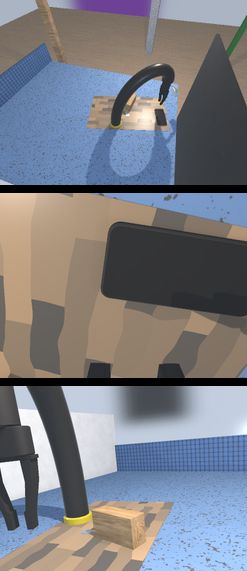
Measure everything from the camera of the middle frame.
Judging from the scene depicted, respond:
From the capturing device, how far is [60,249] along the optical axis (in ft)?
0.66

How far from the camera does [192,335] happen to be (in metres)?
0.25

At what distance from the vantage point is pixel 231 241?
19.1 centimetres

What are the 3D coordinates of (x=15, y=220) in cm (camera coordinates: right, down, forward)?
(-9.4, -5.7, 18.8)

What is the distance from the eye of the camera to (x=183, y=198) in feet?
0.60

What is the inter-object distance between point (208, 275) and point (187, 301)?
0.106 ft

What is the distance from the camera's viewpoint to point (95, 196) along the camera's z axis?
0.18m

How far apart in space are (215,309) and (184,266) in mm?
59

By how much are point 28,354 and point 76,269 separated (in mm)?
136

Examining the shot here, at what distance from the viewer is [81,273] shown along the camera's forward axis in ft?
0.70

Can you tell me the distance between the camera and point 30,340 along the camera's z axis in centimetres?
25.3

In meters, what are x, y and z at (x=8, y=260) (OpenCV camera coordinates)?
(-0.110, -0.024, 0.205)

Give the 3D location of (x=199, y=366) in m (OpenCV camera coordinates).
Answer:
(0.093, 0.101, 0.273)

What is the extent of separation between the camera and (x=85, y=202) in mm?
182

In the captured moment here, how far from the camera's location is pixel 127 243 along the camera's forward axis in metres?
0.19

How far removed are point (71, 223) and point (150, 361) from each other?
0.608ft
